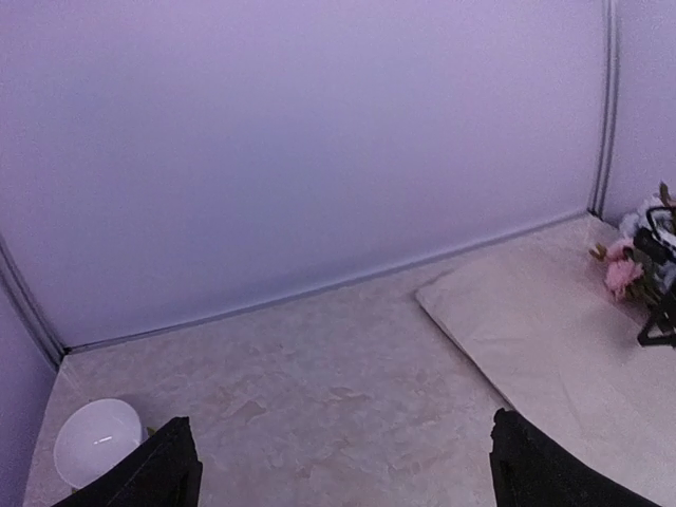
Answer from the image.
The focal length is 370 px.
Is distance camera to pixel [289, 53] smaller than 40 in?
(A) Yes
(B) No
A
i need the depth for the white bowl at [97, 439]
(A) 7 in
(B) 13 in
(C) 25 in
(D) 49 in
B
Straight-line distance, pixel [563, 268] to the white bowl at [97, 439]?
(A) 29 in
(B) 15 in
A
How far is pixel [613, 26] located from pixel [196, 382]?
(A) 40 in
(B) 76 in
A
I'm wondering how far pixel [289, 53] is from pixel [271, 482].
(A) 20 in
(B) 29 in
A
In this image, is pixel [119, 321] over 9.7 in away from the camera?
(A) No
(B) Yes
B
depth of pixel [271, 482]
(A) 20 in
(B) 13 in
B
